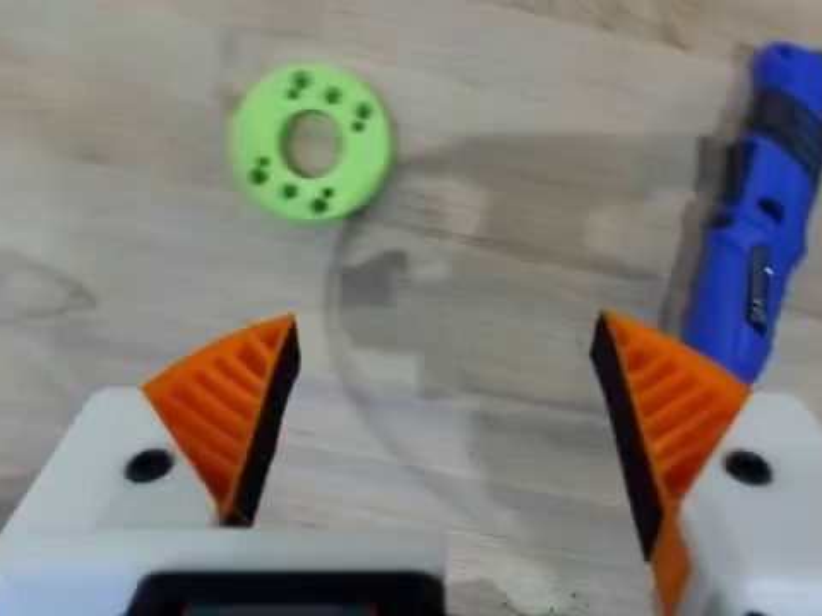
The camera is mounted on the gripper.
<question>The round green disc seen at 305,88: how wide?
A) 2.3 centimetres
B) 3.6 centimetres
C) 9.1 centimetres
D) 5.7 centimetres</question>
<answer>C)</answer>
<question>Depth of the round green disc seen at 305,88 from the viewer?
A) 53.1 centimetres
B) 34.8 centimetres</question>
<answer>B)</answer>
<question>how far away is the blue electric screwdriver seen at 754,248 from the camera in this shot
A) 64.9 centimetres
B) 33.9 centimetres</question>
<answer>B)</answer>
